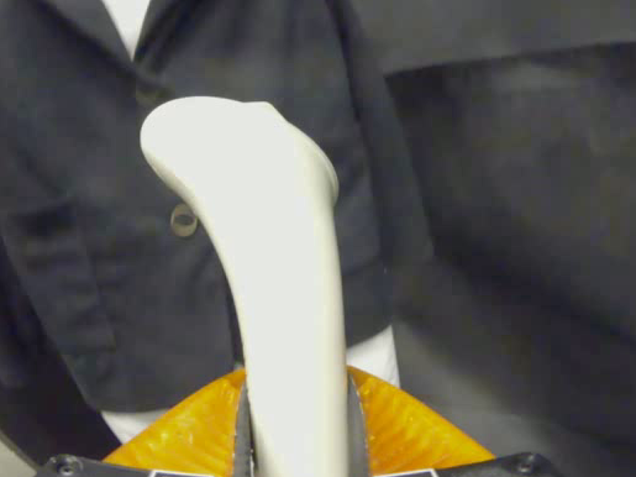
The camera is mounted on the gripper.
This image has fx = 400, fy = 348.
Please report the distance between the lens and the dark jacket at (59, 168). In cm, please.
27.4 cm
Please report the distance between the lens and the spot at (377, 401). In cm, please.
11.7 cm
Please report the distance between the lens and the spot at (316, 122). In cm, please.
34.8 cm
